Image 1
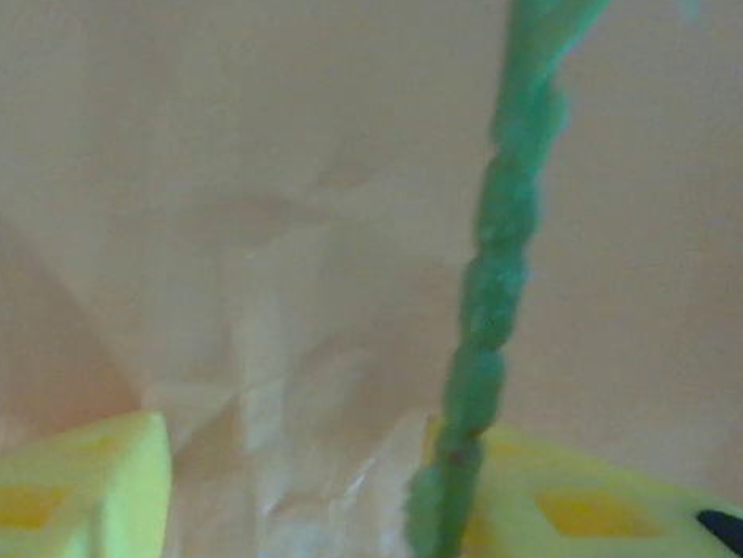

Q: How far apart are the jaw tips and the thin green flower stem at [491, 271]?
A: 4.1 cm.
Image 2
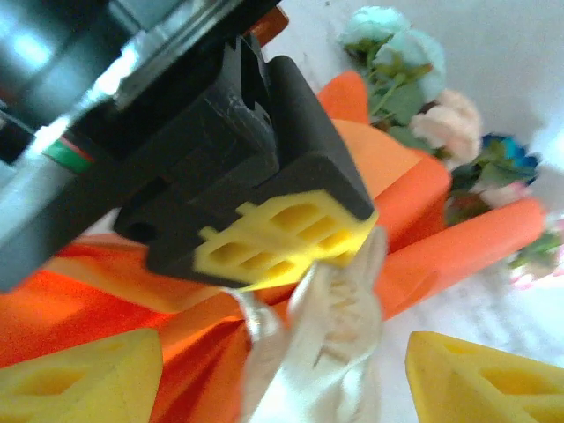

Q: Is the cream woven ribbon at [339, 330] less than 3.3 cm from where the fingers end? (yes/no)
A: Yes.
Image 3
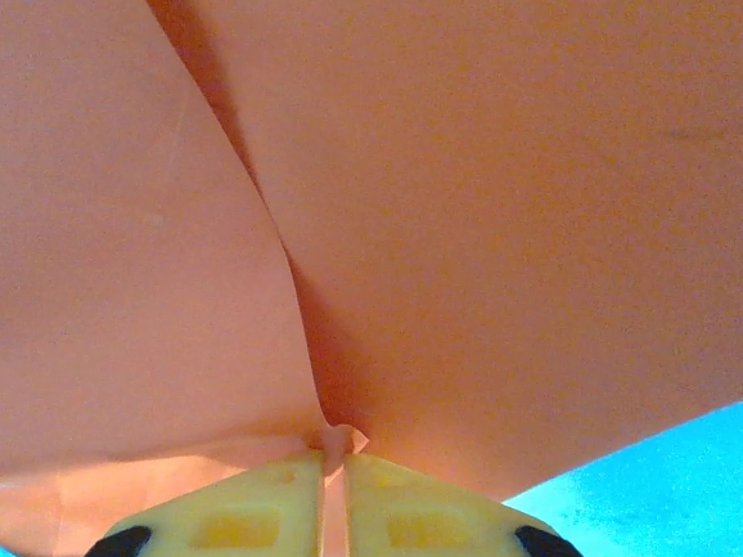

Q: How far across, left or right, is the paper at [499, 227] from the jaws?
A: 2.4 cm right.
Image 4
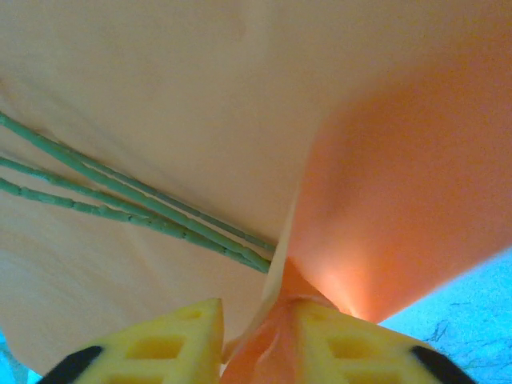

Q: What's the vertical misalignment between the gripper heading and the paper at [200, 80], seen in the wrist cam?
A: 6.1 cm up.
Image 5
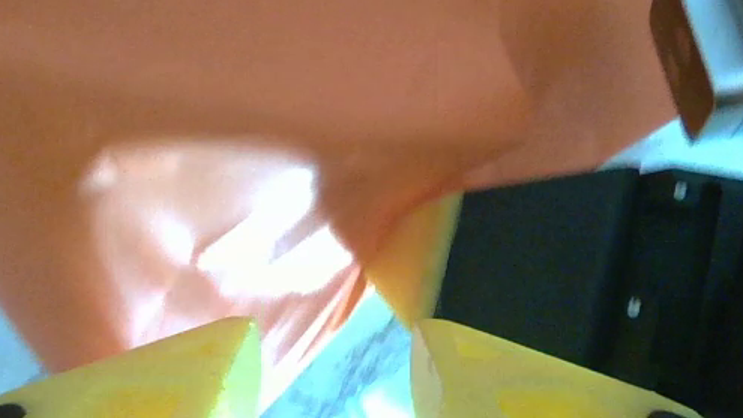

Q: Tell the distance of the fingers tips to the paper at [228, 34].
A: 6.6 cm.
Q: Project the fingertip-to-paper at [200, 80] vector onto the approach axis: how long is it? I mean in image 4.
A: 5.5 cm.
